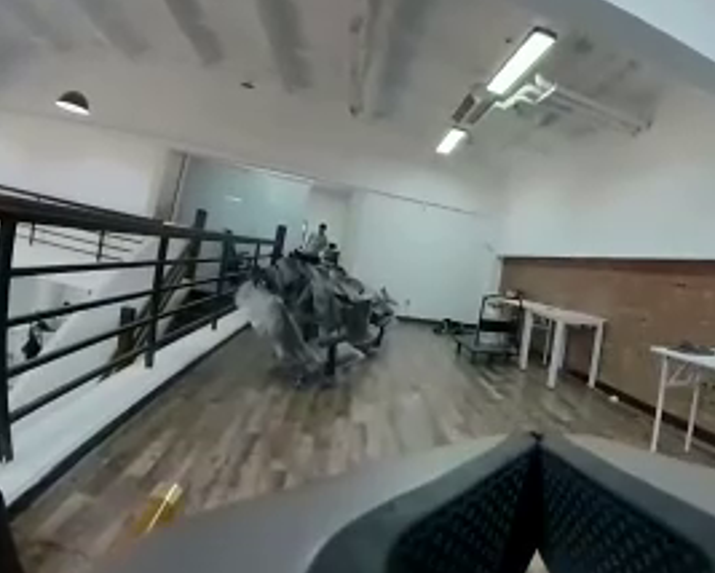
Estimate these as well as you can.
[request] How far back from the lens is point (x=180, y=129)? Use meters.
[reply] Approx. 5.87 metres
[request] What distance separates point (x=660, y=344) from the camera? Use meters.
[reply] Approx. 2.74 metres
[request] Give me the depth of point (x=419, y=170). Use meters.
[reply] Approx. 5.65 metres
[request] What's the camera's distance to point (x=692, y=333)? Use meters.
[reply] Approx. 2.37 metres
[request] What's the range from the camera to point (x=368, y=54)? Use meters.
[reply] Approx. 4.29 metres
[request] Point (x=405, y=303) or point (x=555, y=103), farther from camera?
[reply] Point (x=405, y=303)
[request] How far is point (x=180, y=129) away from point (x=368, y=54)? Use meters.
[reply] Approx. 3.09 metres
